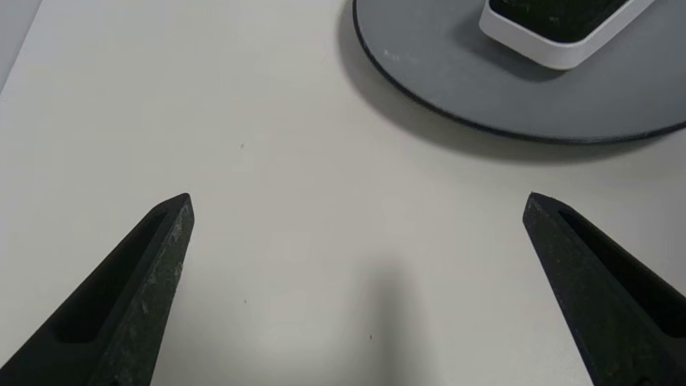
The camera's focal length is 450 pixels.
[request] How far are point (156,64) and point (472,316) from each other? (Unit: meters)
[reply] 0.264
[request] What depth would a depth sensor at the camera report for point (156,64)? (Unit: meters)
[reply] 0.316
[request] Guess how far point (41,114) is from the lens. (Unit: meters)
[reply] 0.303
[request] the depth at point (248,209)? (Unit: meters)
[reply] 0.244
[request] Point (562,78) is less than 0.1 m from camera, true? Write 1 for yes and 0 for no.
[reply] 0
